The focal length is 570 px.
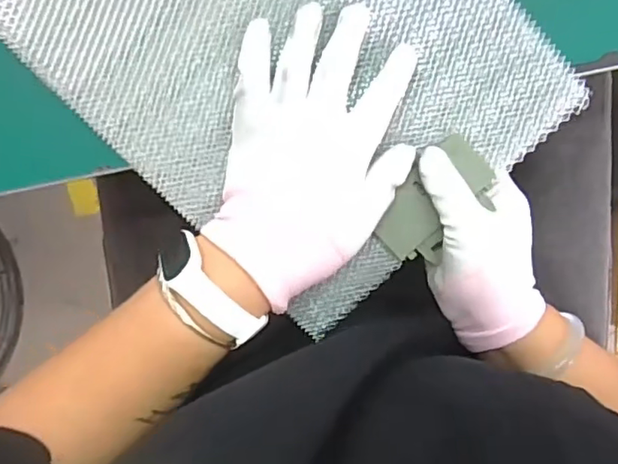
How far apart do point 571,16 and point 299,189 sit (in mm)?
221

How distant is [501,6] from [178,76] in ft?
0.695

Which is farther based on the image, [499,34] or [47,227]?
[47,227]

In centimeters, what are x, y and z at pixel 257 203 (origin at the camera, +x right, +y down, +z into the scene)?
(-2.9, -1.7, 33.5)

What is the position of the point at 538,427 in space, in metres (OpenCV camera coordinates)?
(0.110, 0.094, 0.265)

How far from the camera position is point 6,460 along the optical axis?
338 millimetres

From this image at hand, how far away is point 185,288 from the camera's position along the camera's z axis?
322 mm

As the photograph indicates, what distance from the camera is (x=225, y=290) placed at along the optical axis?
12.70 inches

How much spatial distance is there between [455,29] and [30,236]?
0.959 m

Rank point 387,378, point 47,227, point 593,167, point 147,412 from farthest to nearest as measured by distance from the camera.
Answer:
point 47,227, point 593,167, point 147,412, point 387,378

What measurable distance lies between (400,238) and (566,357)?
0.432 feet

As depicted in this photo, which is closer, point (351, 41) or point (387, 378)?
point (387, 378)

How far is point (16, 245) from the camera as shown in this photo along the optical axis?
1102 millimetres

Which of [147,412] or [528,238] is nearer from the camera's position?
[147,412]

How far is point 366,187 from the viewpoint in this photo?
13.69 inches

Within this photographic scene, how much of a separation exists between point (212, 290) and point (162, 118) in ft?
0.399

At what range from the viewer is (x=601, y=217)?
516 mm

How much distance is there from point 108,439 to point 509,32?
34.1 centimetres

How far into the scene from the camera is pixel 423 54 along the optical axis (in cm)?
36.1

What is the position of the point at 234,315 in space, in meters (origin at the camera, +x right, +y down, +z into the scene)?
(-0.040, 0.046, 0.327)

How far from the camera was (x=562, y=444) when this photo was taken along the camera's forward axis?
256mm

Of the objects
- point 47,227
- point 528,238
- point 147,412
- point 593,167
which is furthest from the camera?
point 47,227

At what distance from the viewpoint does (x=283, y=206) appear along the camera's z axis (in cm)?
33.5
